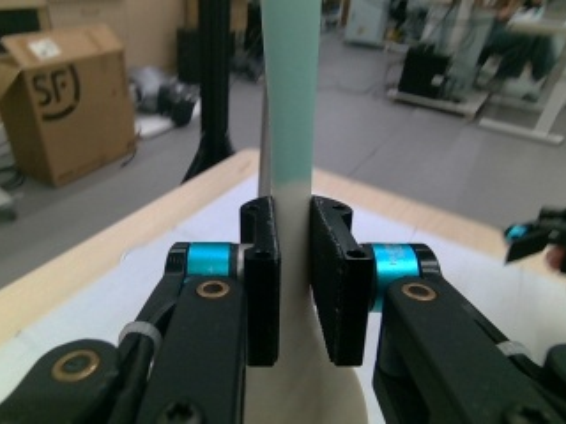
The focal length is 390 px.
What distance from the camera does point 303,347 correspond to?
9.9 cm

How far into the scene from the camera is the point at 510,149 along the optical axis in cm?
252.4

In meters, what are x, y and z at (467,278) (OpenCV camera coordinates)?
(0.212, 0.077, 0.459)

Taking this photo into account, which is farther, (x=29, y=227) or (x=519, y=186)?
(x=519, y=186)

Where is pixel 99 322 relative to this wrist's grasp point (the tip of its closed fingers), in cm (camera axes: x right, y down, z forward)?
(-17.4, 9.7, 23.6)

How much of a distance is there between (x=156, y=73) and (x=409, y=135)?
1.689m

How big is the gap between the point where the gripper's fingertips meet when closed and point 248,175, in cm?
51.7

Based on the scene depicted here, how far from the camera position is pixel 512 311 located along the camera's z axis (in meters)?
0.422

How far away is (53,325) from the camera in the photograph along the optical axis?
0.340m

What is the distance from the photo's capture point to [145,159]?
6.444 ft

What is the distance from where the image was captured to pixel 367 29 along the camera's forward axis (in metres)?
5.088

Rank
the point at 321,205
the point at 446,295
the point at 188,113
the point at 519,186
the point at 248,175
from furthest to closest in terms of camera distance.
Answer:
the point at 188,113, the point at 519,186, the point at 248,175, the point at 321,205, the point at 446,295

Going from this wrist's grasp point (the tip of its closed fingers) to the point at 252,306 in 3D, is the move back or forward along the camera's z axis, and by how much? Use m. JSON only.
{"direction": "back", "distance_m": 0.037}

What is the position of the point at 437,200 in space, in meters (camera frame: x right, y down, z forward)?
(0.731, -0.055, 1.882)

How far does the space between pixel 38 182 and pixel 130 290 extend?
1.630 meters

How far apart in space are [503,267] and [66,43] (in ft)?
5.863

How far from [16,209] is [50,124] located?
1.250ft

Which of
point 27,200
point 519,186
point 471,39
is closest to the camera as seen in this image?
point 27,200

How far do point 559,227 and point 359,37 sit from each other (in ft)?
17.810

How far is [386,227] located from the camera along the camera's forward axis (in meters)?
0.531

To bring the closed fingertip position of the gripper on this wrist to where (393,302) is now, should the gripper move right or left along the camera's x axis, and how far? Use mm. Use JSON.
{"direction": "right", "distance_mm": 18}

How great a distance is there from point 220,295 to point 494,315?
1.400ft

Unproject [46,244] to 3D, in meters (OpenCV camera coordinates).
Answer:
(-0.862, 0.119, 1.334)

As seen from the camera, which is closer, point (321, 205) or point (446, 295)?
point (446, 295)

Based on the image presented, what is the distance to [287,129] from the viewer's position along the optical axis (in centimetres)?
9.4

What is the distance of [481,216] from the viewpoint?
1.796 m
